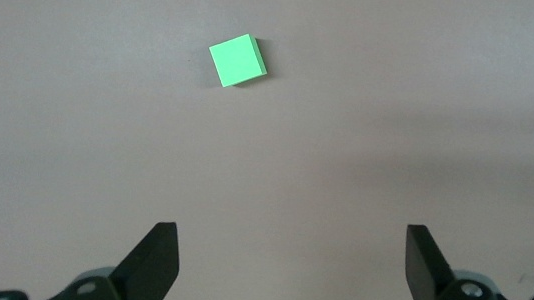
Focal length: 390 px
| wrist-cam gripper alignment to the green block | Left by 4.0 inches, then up by 3.3 inches |
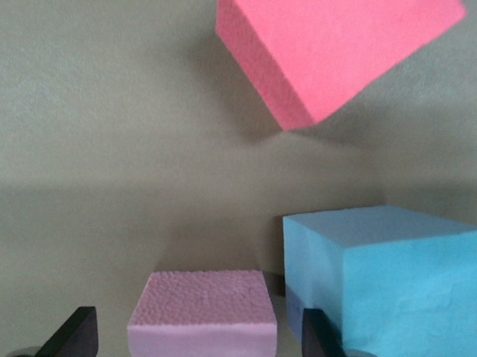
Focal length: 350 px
| wrist-cam gripper alignment to the light blue block at (395,275) | Right by 2.9 inches, then up by 1.4 inches |
